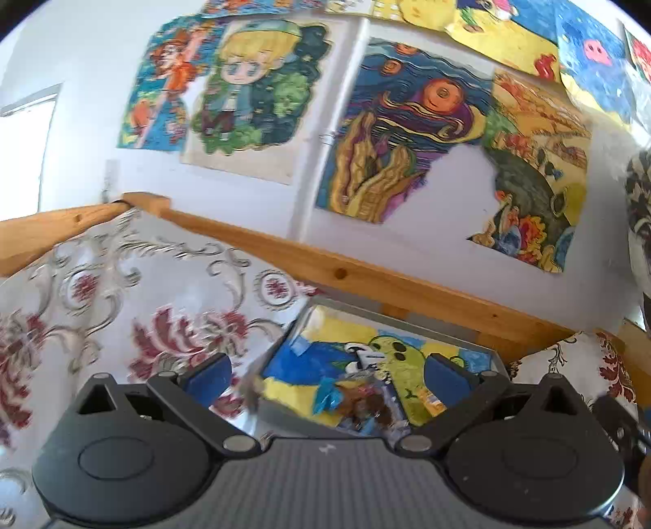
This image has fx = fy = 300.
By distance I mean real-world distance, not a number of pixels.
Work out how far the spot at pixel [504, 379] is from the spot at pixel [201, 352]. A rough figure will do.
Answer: 0.31 m.
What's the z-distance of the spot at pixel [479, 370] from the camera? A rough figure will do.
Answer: 0.46 m.
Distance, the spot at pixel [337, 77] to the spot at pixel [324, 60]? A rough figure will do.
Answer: 0.05 m.
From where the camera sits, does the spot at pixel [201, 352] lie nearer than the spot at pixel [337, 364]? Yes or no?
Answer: Yes.
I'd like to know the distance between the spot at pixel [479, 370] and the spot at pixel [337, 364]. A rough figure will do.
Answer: 0.26 m.
